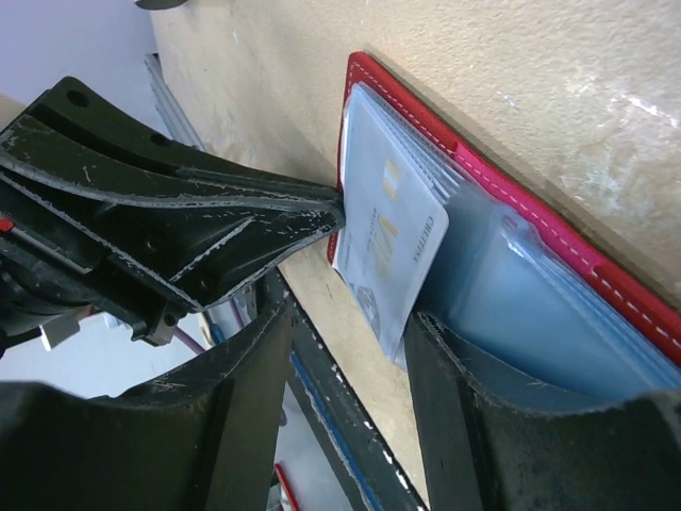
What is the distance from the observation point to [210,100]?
33.8 cm

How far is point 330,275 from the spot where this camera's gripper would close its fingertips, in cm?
7.8

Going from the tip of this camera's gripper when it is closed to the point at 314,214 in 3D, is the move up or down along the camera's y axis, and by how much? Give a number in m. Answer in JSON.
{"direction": "up", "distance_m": 0.037}

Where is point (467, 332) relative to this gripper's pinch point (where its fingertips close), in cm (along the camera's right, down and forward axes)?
(3.6, 0.3, -2.8)

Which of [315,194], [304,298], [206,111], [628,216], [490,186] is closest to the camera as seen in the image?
[628,216]

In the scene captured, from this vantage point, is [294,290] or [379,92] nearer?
[379,92]

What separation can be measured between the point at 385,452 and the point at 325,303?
89 millimetres

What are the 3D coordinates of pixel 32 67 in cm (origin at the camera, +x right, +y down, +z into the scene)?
(-36.7, -22.5, 48.0)

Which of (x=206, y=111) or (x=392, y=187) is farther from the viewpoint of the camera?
(x=206, y=111)

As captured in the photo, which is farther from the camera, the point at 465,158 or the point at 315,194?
the point at 315,194

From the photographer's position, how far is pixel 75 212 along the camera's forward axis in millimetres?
152

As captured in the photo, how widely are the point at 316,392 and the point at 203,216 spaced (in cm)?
18.5

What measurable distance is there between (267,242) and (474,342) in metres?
0.098

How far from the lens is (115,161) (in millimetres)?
155

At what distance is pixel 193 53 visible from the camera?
0.341 m

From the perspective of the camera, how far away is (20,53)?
46.5cm

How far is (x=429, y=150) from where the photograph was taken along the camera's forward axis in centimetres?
11.0

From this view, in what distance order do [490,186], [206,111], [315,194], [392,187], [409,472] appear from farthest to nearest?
[206,111] > [409,472] > [315,194] > [392,187] > [490,186]

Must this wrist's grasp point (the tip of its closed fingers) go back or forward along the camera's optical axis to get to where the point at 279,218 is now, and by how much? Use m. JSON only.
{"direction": "forward", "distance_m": 0.021}

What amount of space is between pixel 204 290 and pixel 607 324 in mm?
159

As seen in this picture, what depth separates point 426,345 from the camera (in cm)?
10.7

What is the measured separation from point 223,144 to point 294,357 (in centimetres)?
18.2

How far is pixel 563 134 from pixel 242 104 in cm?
22.8

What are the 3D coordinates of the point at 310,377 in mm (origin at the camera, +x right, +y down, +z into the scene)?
(-29, 86, 314)

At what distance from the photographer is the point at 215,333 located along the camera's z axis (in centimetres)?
69.6

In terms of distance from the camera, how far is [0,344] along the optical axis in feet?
0.746

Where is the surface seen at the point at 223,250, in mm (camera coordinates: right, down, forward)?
(-55, -5, 183)
